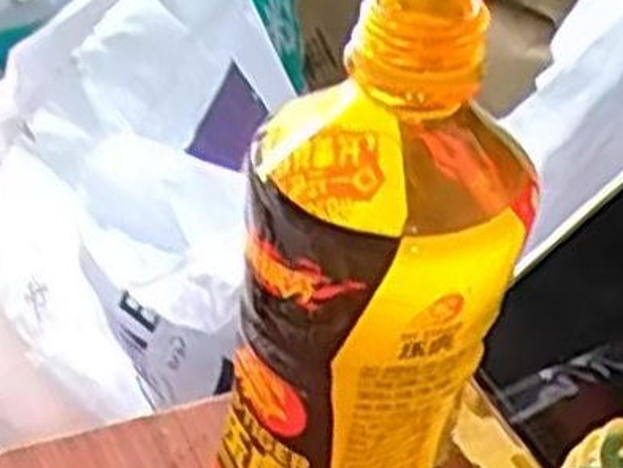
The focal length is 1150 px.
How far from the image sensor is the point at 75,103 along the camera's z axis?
72.4 cm

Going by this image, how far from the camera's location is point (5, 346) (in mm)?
459

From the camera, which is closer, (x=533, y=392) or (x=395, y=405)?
(x=395, y=405)

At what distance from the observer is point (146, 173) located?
67.7 cm

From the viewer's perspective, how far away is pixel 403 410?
30.0 centimetres

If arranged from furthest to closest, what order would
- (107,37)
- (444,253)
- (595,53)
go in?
1. (107,37)
2. (595,53)
3. (444,253)

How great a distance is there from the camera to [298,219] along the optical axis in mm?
285

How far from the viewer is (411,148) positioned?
0.33m

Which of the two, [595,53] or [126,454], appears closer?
[126,454]

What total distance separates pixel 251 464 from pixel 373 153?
0.315 feet

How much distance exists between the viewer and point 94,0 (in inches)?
29.63

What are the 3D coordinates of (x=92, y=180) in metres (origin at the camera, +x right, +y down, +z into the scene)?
(-0.131, -0.033, 0.687)

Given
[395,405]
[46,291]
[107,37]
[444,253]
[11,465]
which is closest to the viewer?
[444,253]

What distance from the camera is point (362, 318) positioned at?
27.5 cm

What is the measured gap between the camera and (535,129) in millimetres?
606

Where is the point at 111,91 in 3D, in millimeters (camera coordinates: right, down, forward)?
(-130, -93, 747)

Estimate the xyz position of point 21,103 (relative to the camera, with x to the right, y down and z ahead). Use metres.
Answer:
(-0.174, -0.079, 0.681)

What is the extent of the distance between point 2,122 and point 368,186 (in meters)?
0.39

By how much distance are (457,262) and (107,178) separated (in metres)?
0.44

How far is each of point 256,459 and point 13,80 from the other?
398 mm

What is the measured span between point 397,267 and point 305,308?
29 mm

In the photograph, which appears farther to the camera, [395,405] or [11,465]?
[11,465]

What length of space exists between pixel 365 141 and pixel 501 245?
0.07 m
